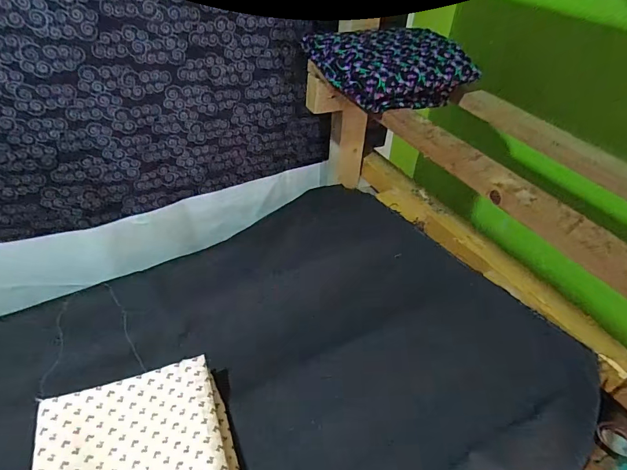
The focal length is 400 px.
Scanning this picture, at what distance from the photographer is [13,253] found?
26.45 inches

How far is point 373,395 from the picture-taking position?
0.466m

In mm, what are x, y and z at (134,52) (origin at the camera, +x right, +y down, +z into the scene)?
(-253, -257, 558)

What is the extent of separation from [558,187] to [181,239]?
28.79 inches

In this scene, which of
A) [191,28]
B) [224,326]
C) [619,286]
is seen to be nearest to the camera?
[619,286]

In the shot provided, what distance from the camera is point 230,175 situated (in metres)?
0.771

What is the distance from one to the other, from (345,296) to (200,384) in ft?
0.718

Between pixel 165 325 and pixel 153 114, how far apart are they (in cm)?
33.3

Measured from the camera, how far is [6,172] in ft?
1.880

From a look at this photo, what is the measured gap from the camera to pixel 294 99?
29.06 inches

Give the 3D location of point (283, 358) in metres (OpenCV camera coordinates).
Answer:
(-0.038, 0.158, 0.505)

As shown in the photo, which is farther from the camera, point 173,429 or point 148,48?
point 148,48

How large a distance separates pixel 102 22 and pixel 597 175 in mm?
642

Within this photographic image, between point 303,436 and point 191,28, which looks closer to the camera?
point 303,436

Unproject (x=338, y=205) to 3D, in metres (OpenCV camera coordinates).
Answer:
(0.046, -0.054, 0.716)

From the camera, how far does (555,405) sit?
17.63 inches

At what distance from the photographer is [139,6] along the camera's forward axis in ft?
1.742

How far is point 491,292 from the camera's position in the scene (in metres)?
0.550

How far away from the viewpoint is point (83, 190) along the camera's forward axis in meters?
0.634

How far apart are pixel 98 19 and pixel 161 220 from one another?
0.340 metres

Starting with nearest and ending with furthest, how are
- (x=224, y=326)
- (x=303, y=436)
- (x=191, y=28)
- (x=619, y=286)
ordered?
1. (x=619, y=286)
2. (x=303, y=436)
3. (x=224, y=326)
4. (x=191, y=28)

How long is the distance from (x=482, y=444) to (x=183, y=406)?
1.041ft
